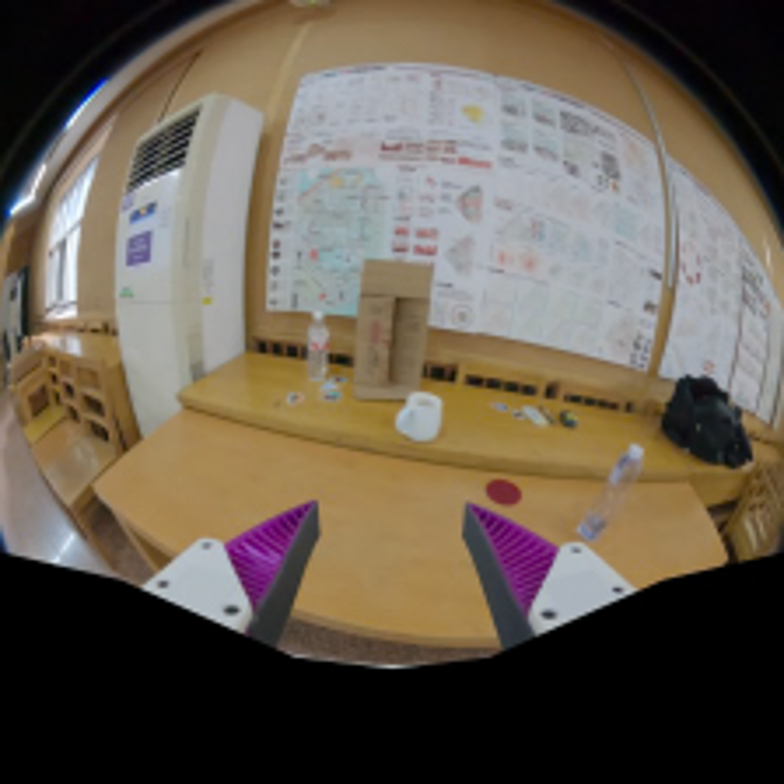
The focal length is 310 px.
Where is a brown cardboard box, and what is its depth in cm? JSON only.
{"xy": [397, 295], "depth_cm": 89.0}
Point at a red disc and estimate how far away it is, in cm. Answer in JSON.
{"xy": [498, 491], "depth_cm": 66.4}
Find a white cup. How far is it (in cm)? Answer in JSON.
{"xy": [421, 418], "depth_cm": 70.3}
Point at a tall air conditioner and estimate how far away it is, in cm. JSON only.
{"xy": [183, 215], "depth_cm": 64.5}
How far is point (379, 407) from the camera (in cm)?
88.8
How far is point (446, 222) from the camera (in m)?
0.94
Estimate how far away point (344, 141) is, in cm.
85.9
